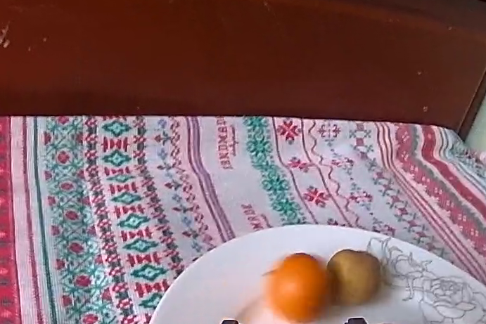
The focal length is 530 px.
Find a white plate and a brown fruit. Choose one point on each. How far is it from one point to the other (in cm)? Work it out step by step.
White plate: pixel (219, 284), depth ≈ 23.2 cm
Brown fruit: pixel (354, 277), depth ≈ 24.4 cm
Difference in the image plane ≈ 6.2 cm
Depth difference = 24.4 - 23.2 = 1.2 cm
Distance = √(difference in the image plane² + depth difference²) = √(6.2² + 1.2²) = 6.3 cm
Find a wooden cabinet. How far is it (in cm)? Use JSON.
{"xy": [183, 31], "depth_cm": 28.9}
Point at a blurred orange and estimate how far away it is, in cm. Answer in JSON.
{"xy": [297, 287], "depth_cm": 22.8}
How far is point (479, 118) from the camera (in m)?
0.457
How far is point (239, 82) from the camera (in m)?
0.329
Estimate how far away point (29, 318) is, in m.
0.197
